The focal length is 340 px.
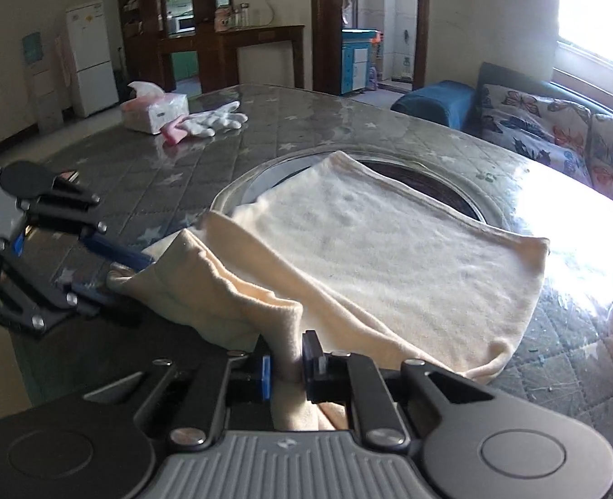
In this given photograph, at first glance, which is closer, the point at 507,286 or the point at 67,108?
the point at 507,286

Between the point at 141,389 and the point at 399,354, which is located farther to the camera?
the point at 399,354

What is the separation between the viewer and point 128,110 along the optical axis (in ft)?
1.678

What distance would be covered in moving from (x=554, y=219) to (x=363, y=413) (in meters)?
0.405

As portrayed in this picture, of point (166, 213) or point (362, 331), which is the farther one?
point (166, 213)

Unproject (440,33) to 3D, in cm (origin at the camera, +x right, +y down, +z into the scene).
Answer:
(82.5, -130.2, 161.1)

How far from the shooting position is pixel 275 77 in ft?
7.138

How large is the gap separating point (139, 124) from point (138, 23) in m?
3.439

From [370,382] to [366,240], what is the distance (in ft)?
0.721

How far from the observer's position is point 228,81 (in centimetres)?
194.7

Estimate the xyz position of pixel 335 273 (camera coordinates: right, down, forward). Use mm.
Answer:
(22, 19, 258)

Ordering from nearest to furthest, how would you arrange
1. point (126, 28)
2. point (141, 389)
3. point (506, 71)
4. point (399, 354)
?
point (141, 389)
point (399, 354)
point (506, 71)
point (126, 28)

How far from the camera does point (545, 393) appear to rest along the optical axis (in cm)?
16.9

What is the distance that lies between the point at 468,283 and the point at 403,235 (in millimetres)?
76

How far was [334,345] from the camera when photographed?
197 millimetres

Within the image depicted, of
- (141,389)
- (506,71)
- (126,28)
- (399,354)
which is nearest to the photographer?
(141,389)

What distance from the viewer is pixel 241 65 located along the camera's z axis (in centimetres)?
210.7

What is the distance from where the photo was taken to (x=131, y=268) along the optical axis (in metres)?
0.224

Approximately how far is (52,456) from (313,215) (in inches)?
11.53

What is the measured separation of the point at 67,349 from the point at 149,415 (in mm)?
193

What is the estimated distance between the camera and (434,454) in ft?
0.160

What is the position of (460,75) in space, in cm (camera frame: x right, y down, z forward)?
(93.8, -104.3, 167.8)

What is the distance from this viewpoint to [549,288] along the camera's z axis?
244 mm
